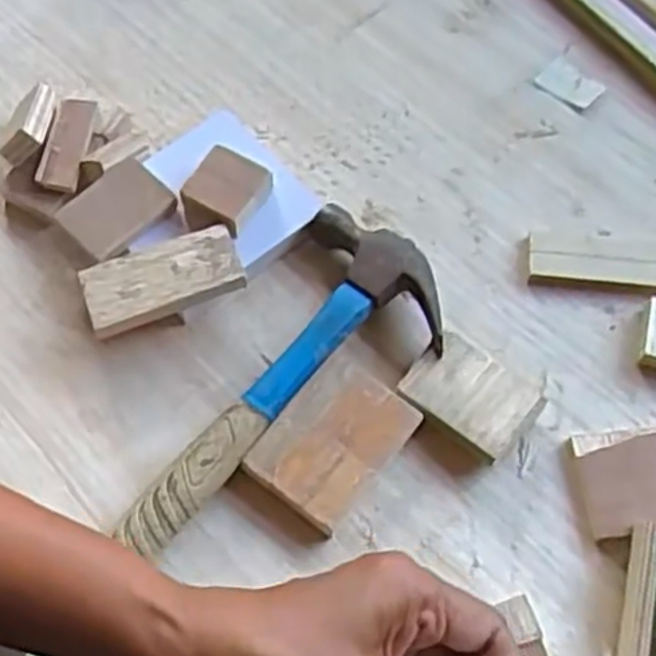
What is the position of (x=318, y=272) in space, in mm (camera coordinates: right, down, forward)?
(-6, -34, 528)

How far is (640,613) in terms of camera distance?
0.423m

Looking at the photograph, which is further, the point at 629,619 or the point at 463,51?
the point at 463,51

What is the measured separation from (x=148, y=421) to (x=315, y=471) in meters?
0.100

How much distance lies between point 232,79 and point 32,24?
0.153 meters

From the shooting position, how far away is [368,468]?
17.82 inches

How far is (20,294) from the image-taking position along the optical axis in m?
0.507

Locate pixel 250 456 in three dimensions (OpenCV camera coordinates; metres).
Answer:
(-0.041, 0.068, 0.450)

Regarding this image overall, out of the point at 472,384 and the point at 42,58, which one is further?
the point at 42,58

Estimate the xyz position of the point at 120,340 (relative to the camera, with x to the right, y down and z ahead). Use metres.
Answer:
(-0.123, 0.007, 0.497)

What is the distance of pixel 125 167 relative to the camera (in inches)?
20.35

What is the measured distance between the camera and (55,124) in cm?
53.1

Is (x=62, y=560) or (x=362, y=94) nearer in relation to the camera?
(x=62, y=560)

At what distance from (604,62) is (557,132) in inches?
2.71

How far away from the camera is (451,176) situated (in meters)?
0.557

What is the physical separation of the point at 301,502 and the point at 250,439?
1.68 inches

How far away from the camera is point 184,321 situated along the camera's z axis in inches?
19.75

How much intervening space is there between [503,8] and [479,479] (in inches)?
13.69

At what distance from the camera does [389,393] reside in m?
0.473

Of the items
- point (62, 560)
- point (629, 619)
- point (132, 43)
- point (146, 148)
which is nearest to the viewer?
point (62, 560)

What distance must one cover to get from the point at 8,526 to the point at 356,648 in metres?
0.120

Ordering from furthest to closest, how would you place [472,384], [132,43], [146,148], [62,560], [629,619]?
[132,43], [146,148], [472,384], [629,619], [62,560]

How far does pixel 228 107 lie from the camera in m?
0.571
